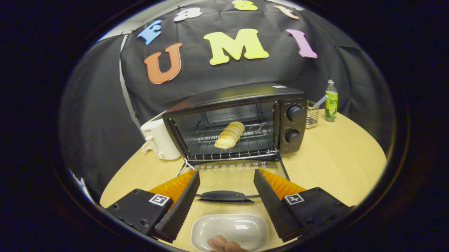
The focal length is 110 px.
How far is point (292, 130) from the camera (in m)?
0.216
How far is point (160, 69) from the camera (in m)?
0.536
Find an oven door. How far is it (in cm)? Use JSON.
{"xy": [231, 182], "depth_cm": 23.2}
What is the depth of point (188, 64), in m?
0.533
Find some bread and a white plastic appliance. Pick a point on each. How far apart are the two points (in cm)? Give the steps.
Bread: at (230, 134), depth ≈ 26.9 cm
White plastic appliance: at (159, 138), depth ≈ 28.5 cm
Difference across the image ≈ 20.6 cm
Depth difference = 28.5 - 26.9 = 1.6 cm
Distance = √(difference across the image² + depth difference²) = √(20.6² + 1.6²) = 20.7 cm
